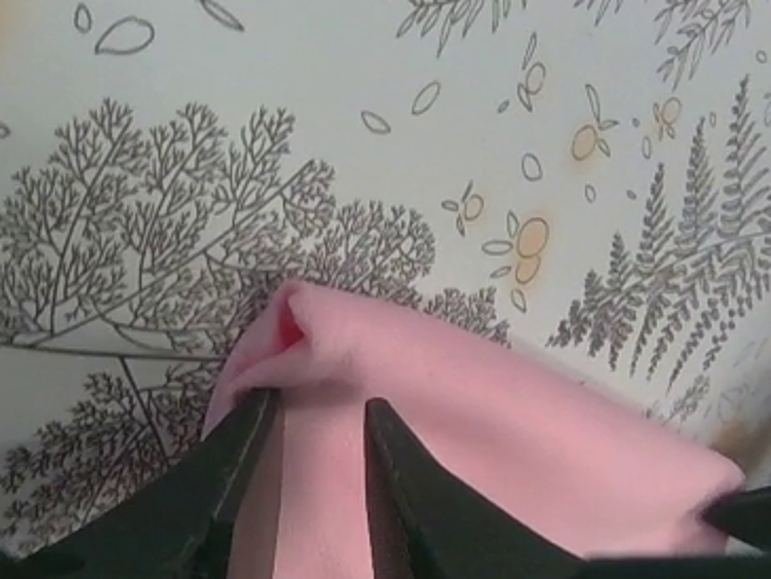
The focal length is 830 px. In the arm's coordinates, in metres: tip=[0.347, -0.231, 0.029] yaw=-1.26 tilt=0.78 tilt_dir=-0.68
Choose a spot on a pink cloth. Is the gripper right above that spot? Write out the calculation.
Pink cloth: at (590, 474)
Where the gripper would land: (301, 404)
Gap right in the image ≈ 0.086 m
Gap up in the image ≈ -0.052 m
Image right, in the arm's axes = (cos(yaw), sin(yaw)) = (cos(-1.26), sin(-1.26)) = (0.306, -0.952)
Image up, in the arm's axes = (-sin(yaw), cos(yaw)) = (0.952, 0.306)
Move = gap right × image right + gap up × image up = 0.086 × (0.306, -0.952) + (-0.052) × (0.952, 0.306) = (-0.023, -0.098) m
New position = tip + move = (0.347, -0.231) + (-0.023, -0.098) = (0.324, -0.329) m
Distance to move = √((-0.023)² + (-0.098)²) = 0.101 m
Lined up (within 0.02 m)? 0.101 ≥ 0.02, so no
